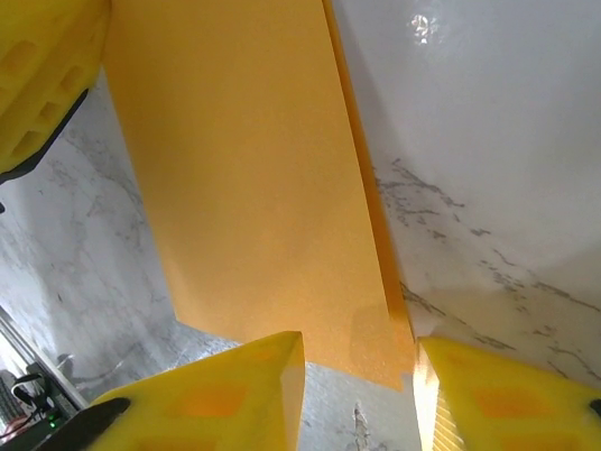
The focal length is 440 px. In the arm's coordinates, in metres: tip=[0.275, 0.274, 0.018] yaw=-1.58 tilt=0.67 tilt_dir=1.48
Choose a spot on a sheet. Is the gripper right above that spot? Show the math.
Sheet: pixel (237, 138)
Going straight down, the gripper lands at: (380, 338)
Offset right in the image ~ -0.042 m
Offset up in the image ~ 0.039 m
Image right, in the arm's axes = (cos(yaw), sin(yaw)) = (cos(-1.58), sin(-1.58)) = (-0.009, -1.000)
Image up, in the arm's axes = (-sin(yaw), cos(yaw)) = (1.000, -0.009)
Move = offset right * image right + offset up * image up = -0.042 * (-0.009, -1.000) + 0.039 * (1.000, -0.009) = (0.039, 0.042) m
New position = tip + move = (0.275, 0.274) + (0.039, 0.042) = (0.314, 0.316) m
Length of the move = sqrt(0.039**2 + 0.042**2) = 0.057 m
Lined up (within 0.02 m)? 0.057 >= 0.02, so no
